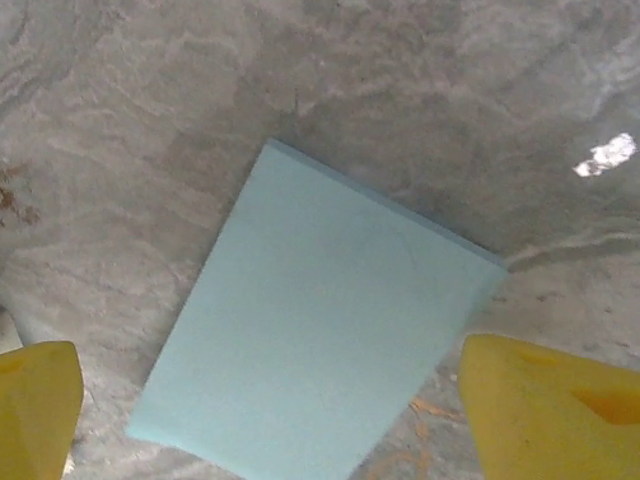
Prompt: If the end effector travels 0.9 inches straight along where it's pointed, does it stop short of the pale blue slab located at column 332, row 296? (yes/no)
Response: no

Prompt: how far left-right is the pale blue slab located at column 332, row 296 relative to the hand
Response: right by 0.5 inches

